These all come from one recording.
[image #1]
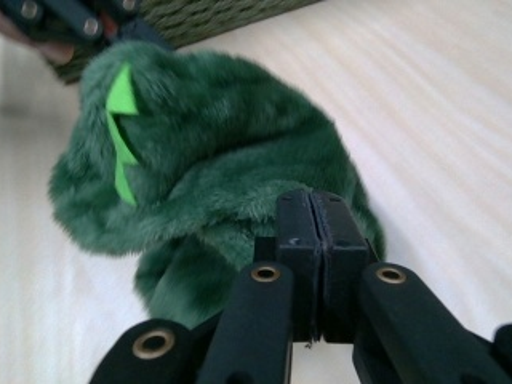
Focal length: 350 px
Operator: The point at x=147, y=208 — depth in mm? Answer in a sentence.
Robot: The depth is 131 millimeters.
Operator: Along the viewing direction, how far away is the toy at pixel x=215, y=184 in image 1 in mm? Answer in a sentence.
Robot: That's 128 millimeters.
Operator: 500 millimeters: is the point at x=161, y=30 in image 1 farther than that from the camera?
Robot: No
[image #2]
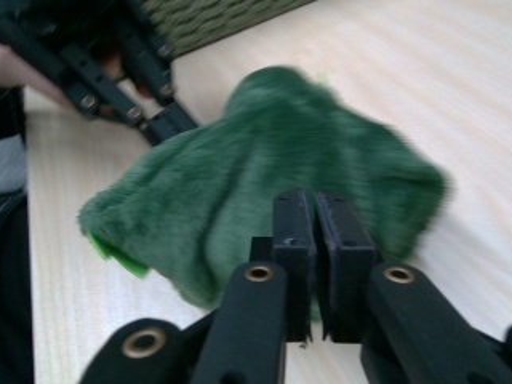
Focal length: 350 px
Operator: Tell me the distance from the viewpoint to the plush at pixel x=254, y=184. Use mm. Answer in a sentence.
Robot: The depth is 133 millimeters.
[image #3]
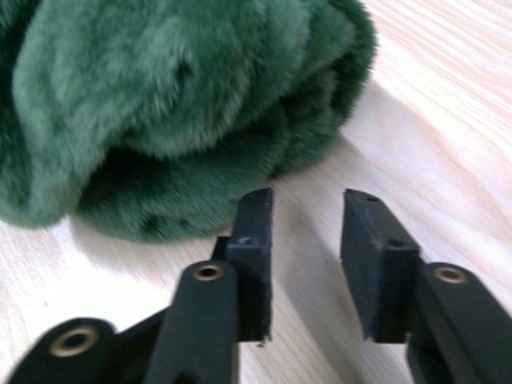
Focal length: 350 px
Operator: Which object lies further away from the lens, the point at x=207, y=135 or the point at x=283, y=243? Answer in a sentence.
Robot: The farther one is the point at x=283, y=243.
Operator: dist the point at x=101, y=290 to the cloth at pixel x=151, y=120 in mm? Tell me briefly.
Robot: roughly 72 millimeters
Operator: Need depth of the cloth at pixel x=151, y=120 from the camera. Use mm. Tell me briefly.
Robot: About 91 millimeters from the camera.
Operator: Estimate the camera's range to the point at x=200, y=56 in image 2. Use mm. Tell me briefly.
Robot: 343 millimeters or so.
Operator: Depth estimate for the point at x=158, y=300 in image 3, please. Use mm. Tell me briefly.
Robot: Roughly 123 millimeters.
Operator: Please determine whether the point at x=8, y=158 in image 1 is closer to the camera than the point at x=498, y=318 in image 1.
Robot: No
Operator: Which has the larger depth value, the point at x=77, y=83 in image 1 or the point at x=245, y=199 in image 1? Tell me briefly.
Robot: The point at x=77, y=83 in image 1.
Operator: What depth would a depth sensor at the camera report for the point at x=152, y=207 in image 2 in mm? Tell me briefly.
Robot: Depth: 141 millimeters.
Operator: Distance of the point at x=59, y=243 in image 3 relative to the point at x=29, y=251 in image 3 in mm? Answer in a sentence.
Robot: My estimate is 13 millimeters.
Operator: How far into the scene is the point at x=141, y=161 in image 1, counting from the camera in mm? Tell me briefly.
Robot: Looks like 124 millimeters.
